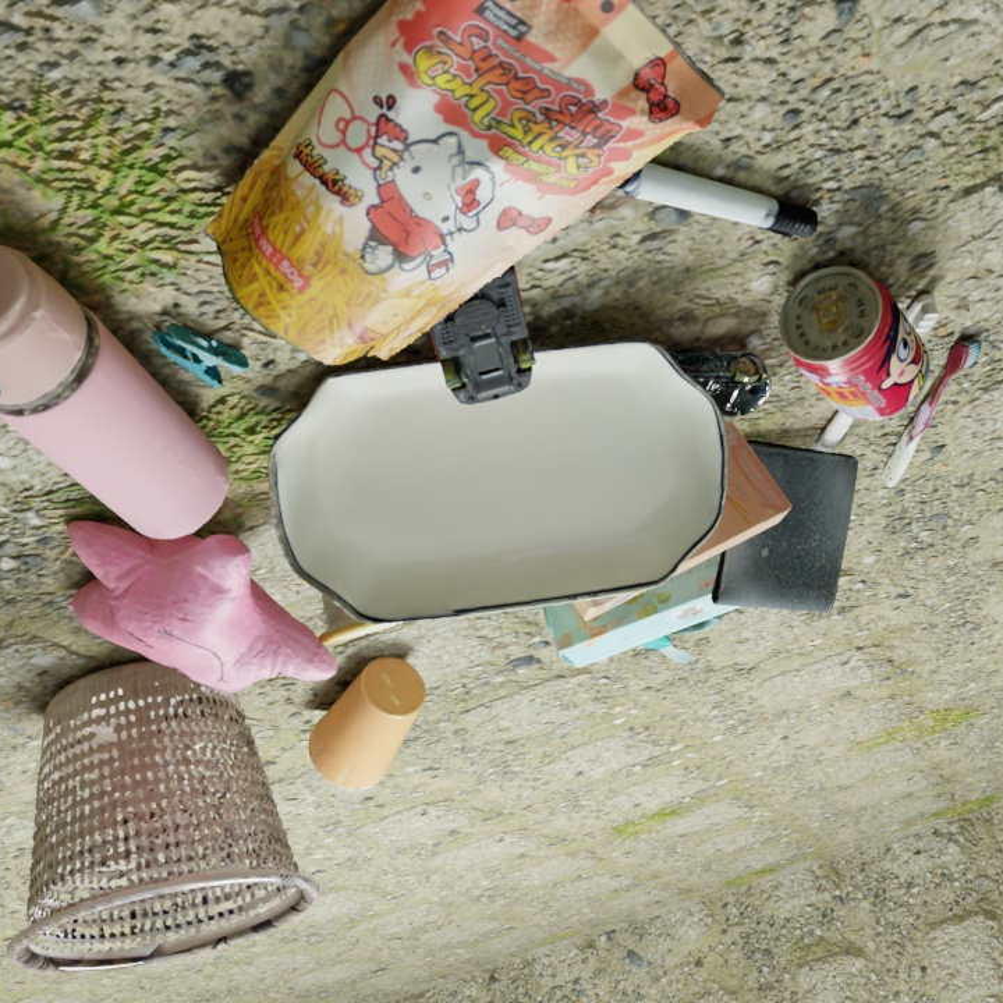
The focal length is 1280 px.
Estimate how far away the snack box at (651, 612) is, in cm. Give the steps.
Opposite edges: (550, 638), (715, 587)
True size across the line of sight: about 13.4 cm
Apparent size = sqrt((715 - 550)^2 + (638 - 587)^2) = 173 px
Distance = focal length * true size / apparent size = 1280 * 13.4 / 173 = 99.1 cm
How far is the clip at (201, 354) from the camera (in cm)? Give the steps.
Opposite edges: (155, 329), (247, 370)
True size across the line of sight: about 5.2 cm
Apparent size = sqrt((247 - 155)^2 + (370 - 329)^2) = 101 px
Distance = focal length * true size / apparent size = 1280 * 5.2 / 101 = 65.9 cm
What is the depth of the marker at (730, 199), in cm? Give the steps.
Opposite edges: (630, 176), (817, 226)
True size across the line of sight: about 9.9 cm
Apparent size = sqrt((817 - 630)^2 + (226 - 176)^2) = 194 px
Distance = focal length * true size / apparent size = 1280 * 9.9 / 194 = 65.3 cm
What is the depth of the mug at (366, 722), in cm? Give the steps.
Opposite edges: (407, 661), (328, 781)
True size across the line of sight: about 12.5 cm
Apparent size = sqrt((407 - 328)^2 + (781 - 661)^2) = 144 px
Distance = focal length * true size / apparent size = 1280 * 12.5 / 144 = 111.1 cm
